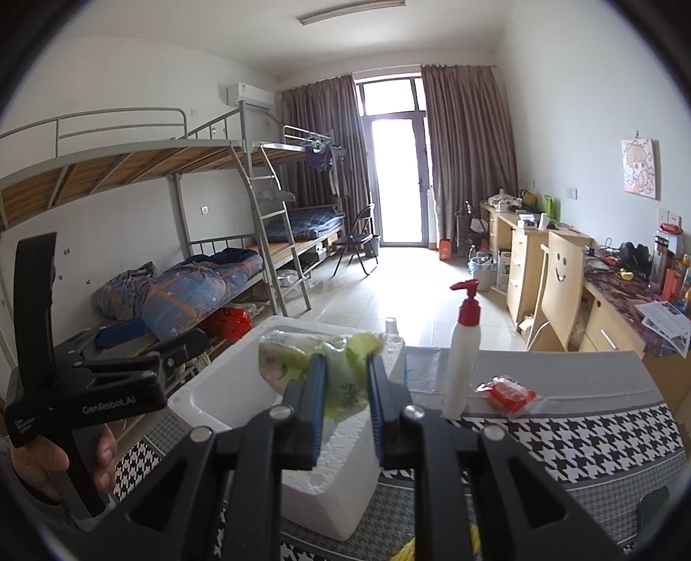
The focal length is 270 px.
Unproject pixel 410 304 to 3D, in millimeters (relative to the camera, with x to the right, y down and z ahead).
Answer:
(560, 92, 2259)

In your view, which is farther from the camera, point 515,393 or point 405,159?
point 405,159

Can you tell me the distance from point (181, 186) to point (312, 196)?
6.884 feet

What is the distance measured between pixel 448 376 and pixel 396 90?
4.08m

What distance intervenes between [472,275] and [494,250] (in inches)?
15.05

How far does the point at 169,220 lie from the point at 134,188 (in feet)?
1.69

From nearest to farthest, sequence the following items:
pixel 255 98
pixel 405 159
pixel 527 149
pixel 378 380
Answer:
pixel 378 380 → pixel 527 149 → pixel 255 98 → pixel 405 159

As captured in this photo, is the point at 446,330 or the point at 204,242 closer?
the point at 446,330

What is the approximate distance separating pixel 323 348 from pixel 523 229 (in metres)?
1.80

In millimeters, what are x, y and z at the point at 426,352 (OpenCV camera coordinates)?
(152, 111, 476)

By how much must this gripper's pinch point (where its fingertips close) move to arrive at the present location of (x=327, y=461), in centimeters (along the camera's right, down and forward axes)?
(-1.3, 6.7, 1.1)

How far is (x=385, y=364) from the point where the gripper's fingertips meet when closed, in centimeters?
10.2

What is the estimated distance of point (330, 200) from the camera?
3731mm

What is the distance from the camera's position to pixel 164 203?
196.9 centimetres

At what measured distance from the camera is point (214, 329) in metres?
1.81

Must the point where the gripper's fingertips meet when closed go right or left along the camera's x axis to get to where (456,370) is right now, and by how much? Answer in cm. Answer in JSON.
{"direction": "right", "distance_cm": 13.4}

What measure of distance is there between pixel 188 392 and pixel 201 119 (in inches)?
125.86

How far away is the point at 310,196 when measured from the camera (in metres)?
3.83

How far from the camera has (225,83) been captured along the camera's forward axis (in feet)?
7.53

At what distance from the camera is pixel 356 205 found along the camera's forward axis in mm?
3637

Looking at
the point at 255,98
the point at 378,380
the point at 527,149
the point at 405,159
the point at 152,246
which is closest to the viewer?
the point at 378,380

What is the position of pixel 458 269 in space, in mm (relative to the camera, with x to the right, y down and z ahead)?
(1308, -288, 2874)

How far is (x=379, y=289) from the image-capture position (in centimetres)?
261.8

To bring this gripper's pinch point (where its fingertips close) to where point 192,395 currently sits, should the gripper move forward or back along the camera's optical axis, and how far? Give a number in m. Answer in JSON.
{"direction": "forward", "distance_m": 0.071}

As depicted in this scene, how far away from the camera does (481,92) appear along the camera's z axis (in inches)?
95.27

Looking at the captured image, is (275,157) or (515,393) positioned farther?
(275,157)

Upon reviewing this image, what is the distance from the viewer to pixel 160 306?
108.9 cm
